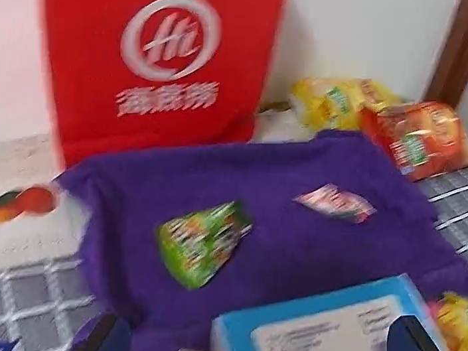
Which is physically smaller: the red paper bag at (164,2), or the green snack packet at (198,242)?

the green snack packet

The purple towel at (297,251) doesn't move. Which way, right or left, does the green snack packet at (198,242) need to travel in the image to reach it?

right

Toward the purple towel at (297,251): must the red paper bag at (164,2) shift left or right in the frame?

right

